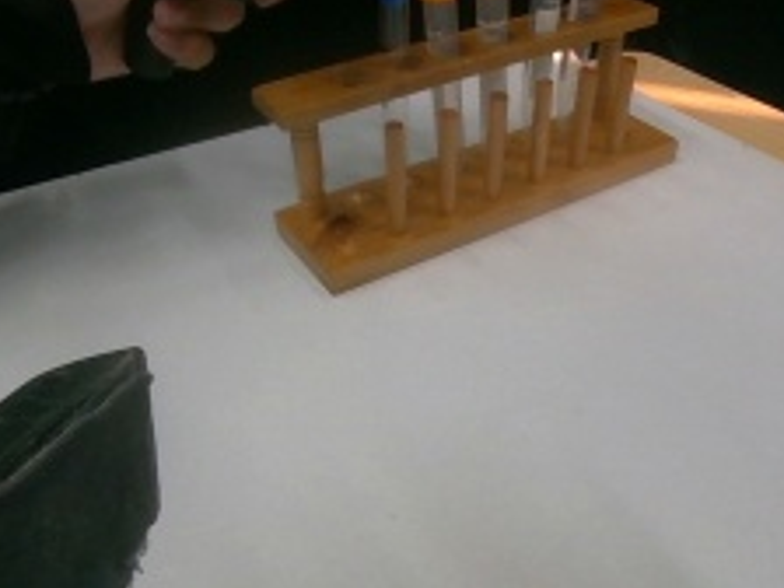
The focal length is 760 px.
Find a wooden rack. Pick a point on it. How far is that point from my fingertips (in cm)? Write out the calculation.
Where the fingertips would meet: at (492, 382), depth ~ 11.2 cm
Wooden rack: at (369, 225), depth ~ 40.2 cm
Forward = object depth - fingertip depth = 40.2 - 11.2 = 29.0 cm
Right of the fingertips ~ -4.2 cm
Down from the fingertips ~ -6.6 cm
Distance = sqrt(forward**2 + right**2 + down**2) = sqrt(29.0**2 + (-4.2)**2 + (-6.6)**2) = 30.0 cm
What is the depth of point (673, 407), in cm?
31.8
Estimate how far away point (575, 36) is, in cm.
41.4
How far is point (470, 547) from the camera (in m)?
0.270
